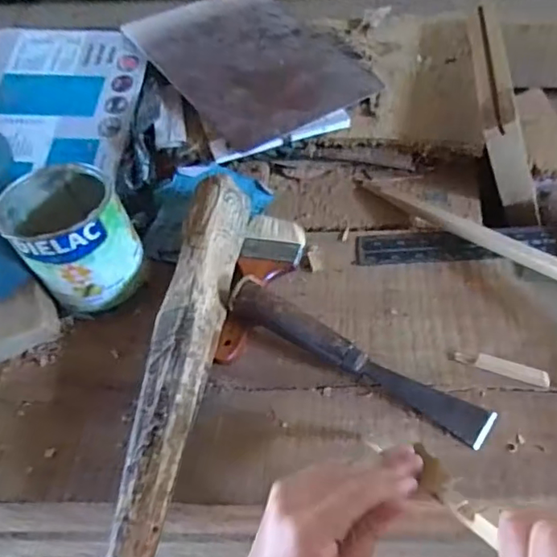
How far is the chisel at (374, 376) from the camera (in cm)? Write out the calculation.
Opposite edges: (231, 292), (490, 434)
True size: about 25.6 cm
Size in the image = sqrt((490 - 231)^2 + (434 - 292)^2) = 295 px
Focal length: about 520 px
Depth = focal length * true size / size in the image = 520 * 25.6 / 295 = 45.1 cm
